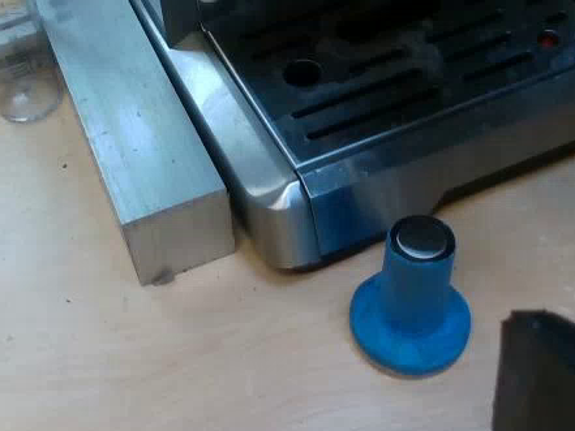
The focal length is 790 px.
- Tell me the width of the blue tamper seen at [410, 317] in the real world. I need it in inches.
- 1.8 inches wide.
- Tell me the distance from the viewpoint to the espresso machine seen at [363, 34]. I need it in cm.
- 39.8 centimetres from the camera.
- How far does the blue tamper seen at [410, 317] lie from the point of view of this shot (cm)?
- Approximately 32.2 centimetres.
